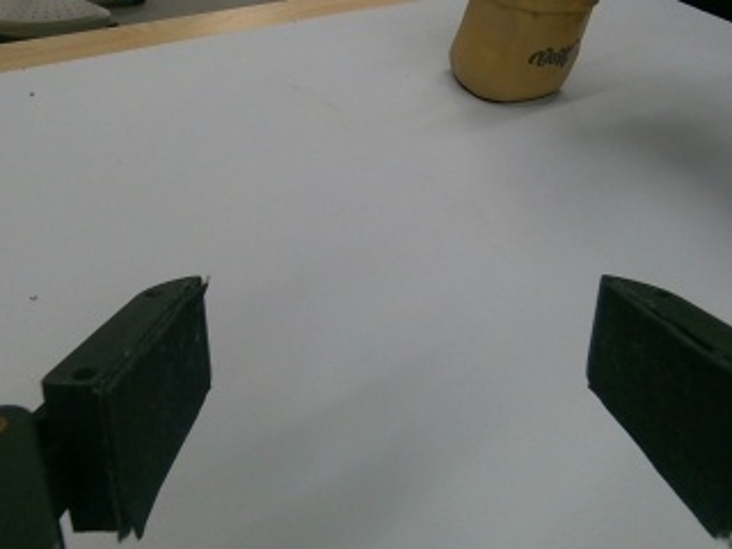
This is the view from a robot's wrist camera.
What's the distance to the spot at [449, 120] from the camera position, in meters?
about 0.323 meters
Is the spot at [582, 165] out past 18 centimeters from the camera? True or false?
true
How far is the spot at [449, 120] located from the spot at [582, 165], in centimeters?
about 8.6 centimeters
